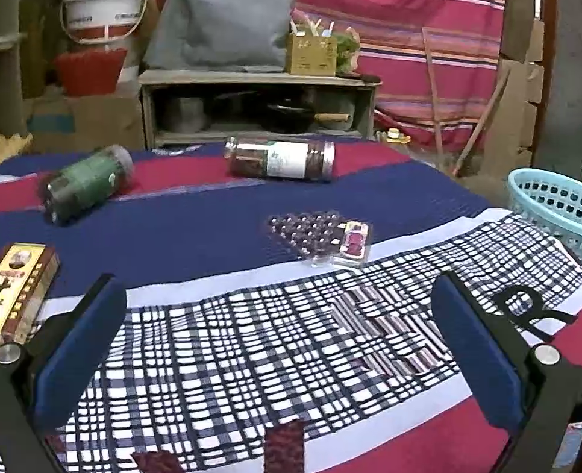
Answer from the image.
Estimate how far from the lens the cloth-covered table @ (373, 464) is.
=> Approximately 7.2 inches.
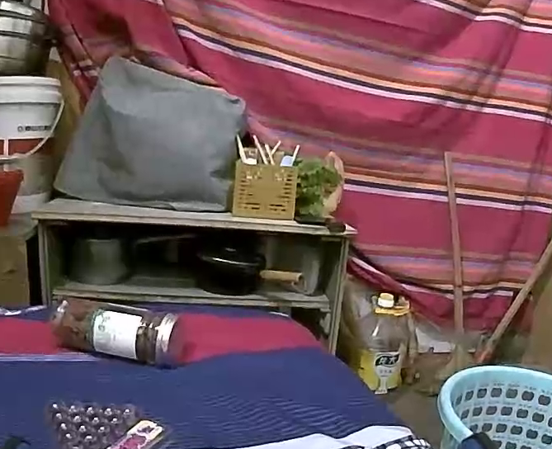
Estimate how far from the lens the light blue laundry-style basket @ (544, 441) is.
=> Approximately 21.0 inches.
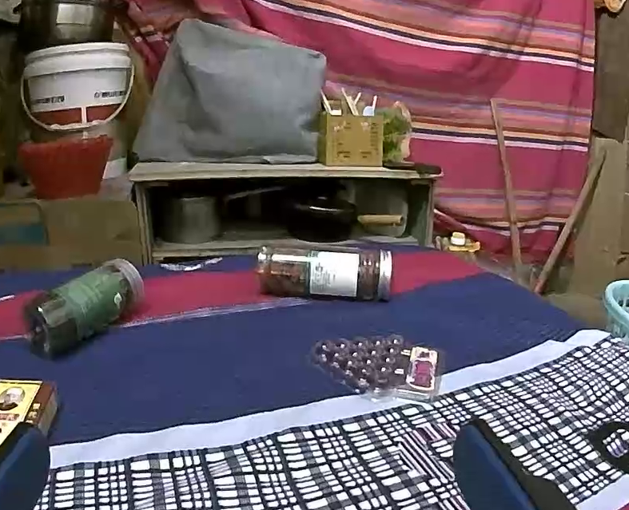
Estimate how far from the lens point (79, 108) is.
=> Approximately 43.9 inches.
